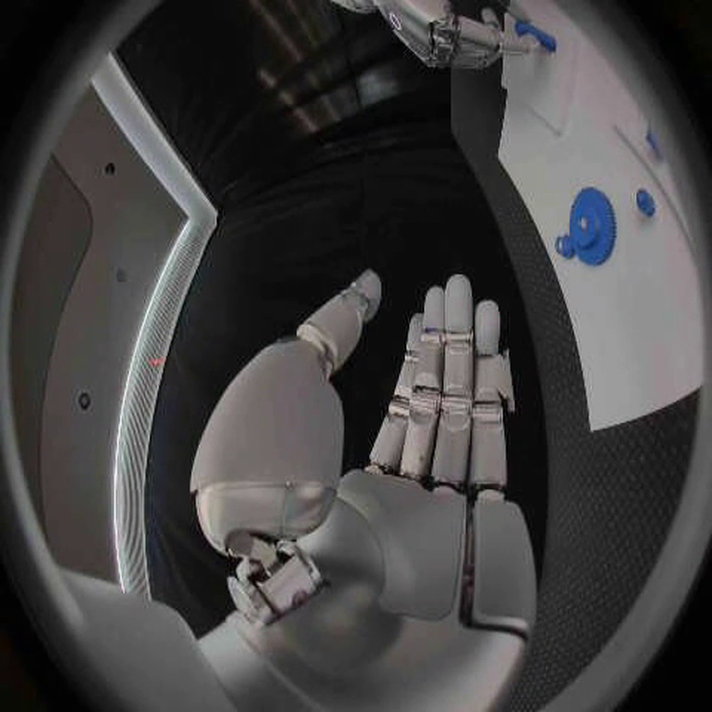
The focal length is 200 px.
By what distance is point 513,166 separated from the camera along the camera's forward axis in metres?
0.221
